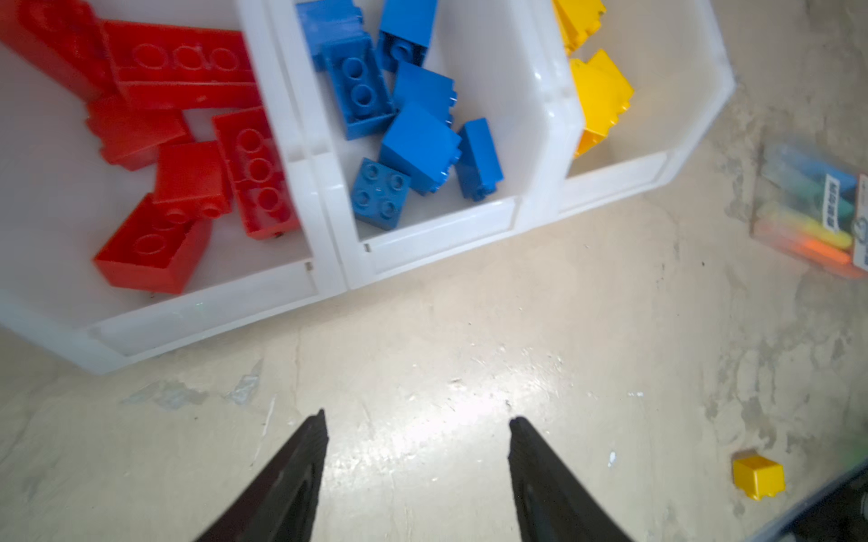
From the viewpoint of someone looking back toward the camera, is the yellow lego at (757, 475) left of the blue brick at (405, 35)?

yes

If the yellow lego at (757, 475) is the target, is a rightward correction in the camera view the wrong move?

no

